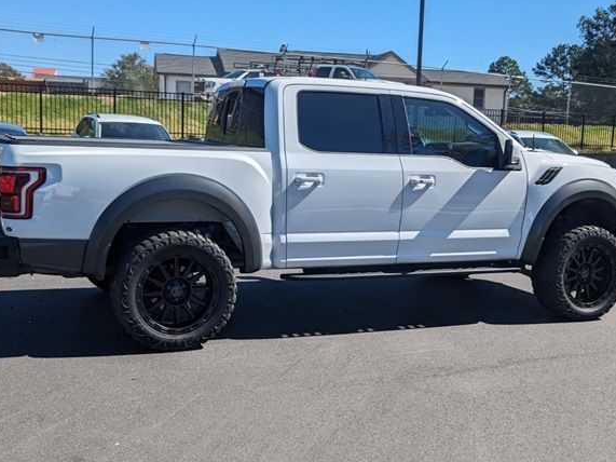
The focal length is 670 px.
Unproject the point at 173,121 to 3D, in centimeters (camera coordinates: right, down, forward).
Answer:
(-454, -369, 2243)

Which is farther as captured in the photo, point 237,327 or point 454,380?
point 237,327

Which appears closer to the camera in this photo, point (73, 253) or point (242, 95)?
point (73, 253)

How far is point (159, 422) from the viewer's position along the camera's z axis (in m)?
3.73

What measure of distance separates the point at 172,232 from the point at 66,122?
60.8 ft

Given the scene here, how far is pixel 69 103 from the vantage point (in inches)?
867

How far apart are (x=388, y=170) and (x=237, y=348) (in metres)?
1.80

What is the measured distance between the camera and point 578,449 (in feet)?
11.8

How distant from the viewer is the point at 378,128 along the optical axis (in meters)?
5.34

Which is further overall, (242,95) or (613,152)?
(613,152)

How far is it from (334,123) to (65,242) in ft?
7.18

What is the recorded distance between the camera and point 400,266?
216 inches

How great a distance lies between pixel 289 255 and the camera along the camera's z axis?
5.08 meters

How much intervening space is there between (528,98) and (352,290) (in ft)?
178

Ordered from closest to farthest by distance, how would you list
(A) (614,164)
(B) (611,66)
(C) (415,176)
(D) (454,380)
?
(D) (454,380) → (C) (415,176) → (A) (614,164) → (B) (611,66)

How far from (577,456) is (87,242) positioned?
325 cm

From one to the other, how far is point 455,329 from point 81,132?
383 inches

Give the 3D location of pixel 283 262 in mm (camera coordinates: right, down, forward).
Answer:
(-189, 242, 5090)

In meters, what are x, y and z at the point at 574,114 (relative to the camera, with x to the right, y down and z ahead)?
(11.16, -4.86, 27.99)

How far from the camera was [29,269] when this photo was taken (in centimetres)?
452

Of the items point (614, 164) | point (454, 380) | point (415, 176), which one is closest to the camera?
point (454, 380)

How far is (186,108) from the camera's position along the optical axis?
21977 millimetres

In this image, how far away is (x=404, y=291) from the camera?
6982 millimetres
